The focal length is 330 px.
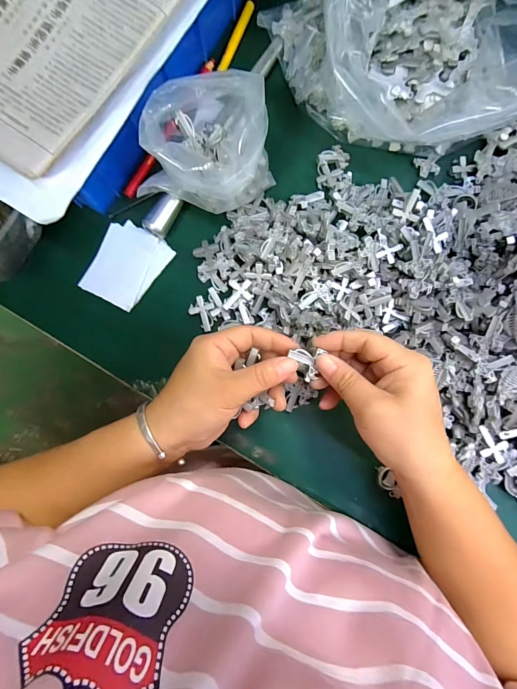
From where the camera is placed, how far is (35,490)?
23.2 centimetres

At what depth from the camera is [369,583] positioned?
201 mm

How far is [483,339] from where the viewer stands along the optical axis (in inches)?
11.65

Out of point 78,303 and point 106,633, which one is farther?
point 78,303

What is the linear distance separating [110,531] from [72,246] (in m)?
0.303

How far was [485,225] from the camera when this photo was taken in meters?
0.307

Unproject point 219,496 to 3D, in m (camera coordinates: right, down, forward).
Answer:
(-0.025, 0.097, 0.213)

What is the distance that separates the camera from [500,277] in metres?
0.295

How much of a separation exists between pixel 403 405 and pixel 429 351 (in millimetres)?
111

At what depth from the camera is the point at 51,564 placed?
154 millimetres

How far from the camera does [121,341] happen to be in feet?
1.478

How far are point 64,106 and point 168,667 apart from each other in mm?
328

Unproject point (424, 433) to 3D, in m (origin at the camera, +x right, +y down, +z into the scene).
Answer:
(0.107, 0.057, 0.216)

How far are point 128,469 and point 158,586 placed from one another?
99 millimetres

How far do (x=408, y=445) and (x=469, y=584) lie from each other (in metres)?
0.105

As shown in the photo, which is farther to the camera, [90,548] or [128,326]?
[128,326]

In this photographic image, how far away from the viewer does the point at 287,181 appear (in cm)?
33.6

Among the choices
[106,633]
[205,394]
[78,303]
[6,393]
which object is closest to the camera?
[106,633]

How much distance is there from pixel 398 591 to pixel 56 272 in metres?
0.415

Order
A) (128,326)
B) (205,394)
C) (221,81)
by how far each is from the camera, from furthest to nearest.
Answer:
(128,326) → (221,81) → (205,394)

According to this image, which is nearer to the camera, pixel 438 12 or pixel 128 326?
pixel 438 12

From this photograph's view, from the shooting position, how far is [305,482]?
321mm

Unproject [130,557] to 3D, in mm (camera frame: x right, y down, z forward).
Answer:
(-62, 103, 162)
